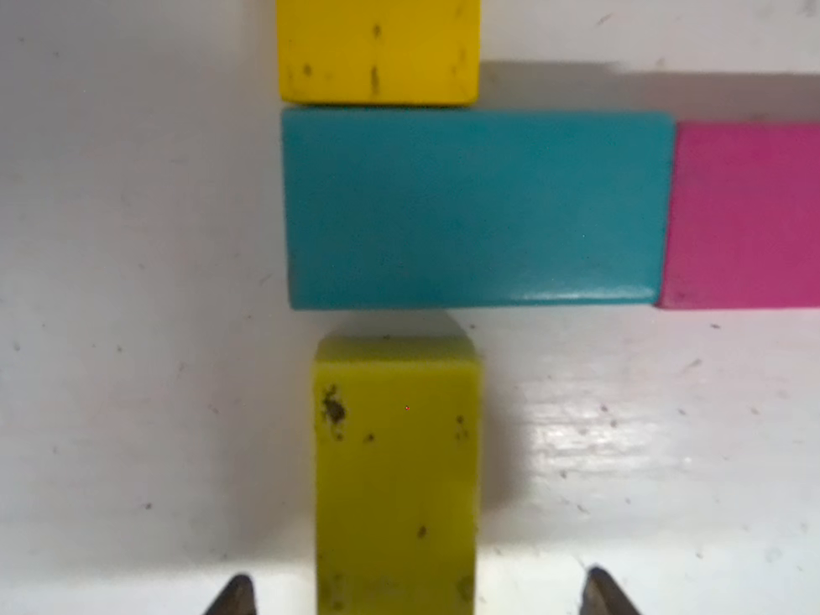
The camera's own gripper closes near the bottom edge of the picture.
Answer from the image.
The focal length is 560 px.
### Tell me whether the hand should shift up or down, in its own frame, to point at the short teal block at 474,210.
up

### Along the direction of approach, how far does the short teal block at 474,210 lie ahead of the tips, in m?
0.019 m

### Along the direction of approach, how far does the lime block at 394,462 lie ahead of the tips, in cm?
0.8 cm

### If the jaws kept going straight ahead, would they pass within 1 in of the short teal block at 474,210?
nope

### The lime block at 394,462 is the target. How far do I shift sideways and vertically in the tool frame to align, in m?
left 0.003 m, up 0.020 m

